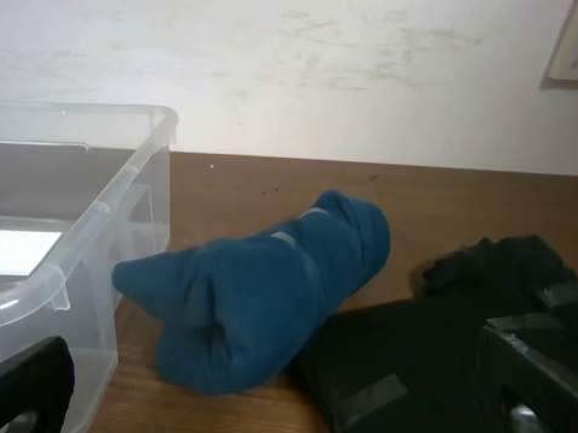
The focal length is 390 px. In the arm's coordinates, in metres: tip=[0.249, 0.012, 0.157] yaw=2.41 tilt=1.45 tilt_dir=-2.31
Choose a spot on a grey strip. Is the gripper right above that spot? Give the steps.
Grey strip: pixel (385, 390)
Where the gripper would land: below the picture
Gap right in the picture: about 0.073 m
Gap up in the picture: about 0.071 m
Picture right, in the arm's axes = (cos(yaw), sin(yaw)) = (cos(2.41), sin(2.41)) = (-0.744, 0.668)
Picture up, in the arm's axes = (-sin(yaw), cos(yaw)) = (-0.668, -0.744)
Move = gap right * picture right + gap up * picture up = 0.073 * (-0.744, 0.668) + 0.071 * (-0.668, -0.744) = (-0.102, -0.004) m
Target = tip + move = (0.249, 0.012) + (-0.102, -0.004) = (0.147, 0.008) m
Length of the move = sqrt((-0.102)^2 + (-0.004)^2) = 0.102 m
Lined up (within 0.02 m)? 0.102 >= 0.02, so no
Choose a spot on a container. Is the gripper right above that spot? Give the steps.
Container: pixel (24, 185)
Where the gripper would land: below the picture
Gap right in the picture: about -0.256 m
Gap up in the picture: about 0.318 m
Picture right, in the arm's axes = (cos(yaw), sin(yaw)) = (cos(2.41), sin(2.41)) = (-0.744, 0.668)
Picture up, in the arm's axes = (-sin(yaw), cos(yaw)) = (-0.668, -0.744)
Move = gap right * picture right + gap up * picture up = -0.256 * (-0.744, 0.668) + 0.318 * (-0.668, -0.744) = (-0.022, -0.408) m
Target = tip + move = (0.249, 0.012) + (-0.022, -0.408) = (0.227, -0.396) m
Length of the move = sqrt((-0.022)^2 + (-0.408)^2) = 0.409 m
Lined up (within 0.02 m)? 0.409 >= 0.02, so no
